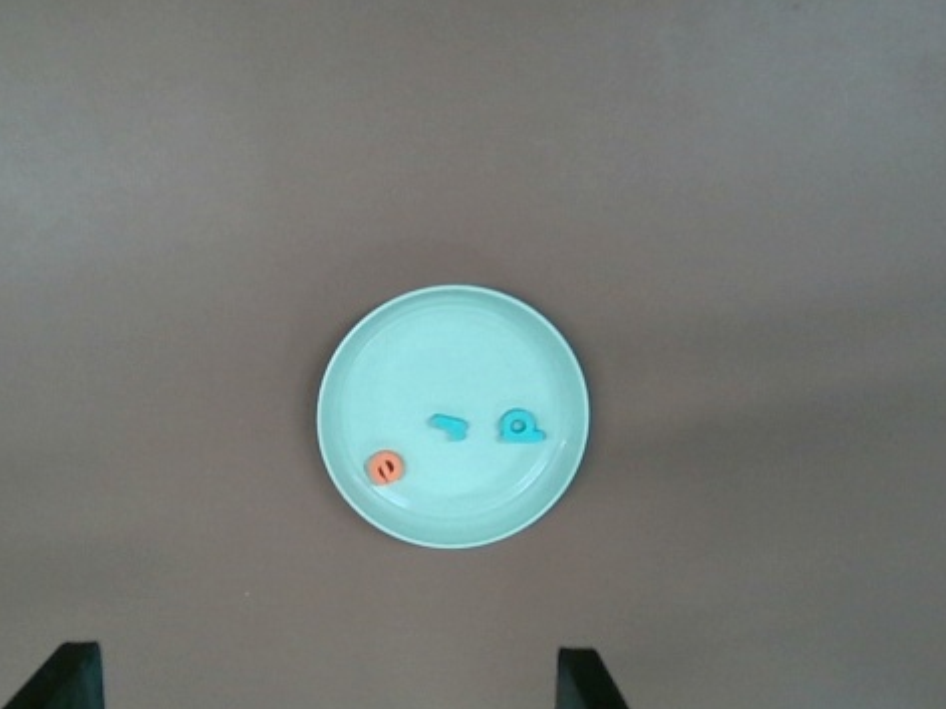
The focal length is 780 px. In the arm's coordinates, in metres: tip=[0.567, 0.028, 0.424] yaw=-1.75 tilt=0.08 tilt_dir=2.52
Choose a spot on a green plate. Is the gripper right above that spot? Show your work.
Green plate: at (452, 404)
Going straight down, the gripper lands at: (387, 358)
Offset right in the picture ~ 0.049 m
Offset up in the picture ~ -0.037 m
Picture right, in the arm's axes = (cos(yaw), sin(yaw)) = (cos(-1.75), sin(-1.75)) = (-0.178, -0.984)
Picture up, in the arm's axes = (-sin(yaw), cos(yaw)) = (0.984, -0.178)
Move = offset right * picture right + offset up * picture up = 0.049 * (-0.178, -0.984) + (-0.037) * (0.984, -0.178) = (-0.045, -0.042) m
Goal = tip + move = (0.567, 0.028) + (-0.045, -0.042) = (0.522, -0.014) m
Distance to move = sqrt((-0.045)**2 + (-0.042)**2) = 0.062 m
Lined up (within 0.02 m)? 0.062 >= 0.02, so no
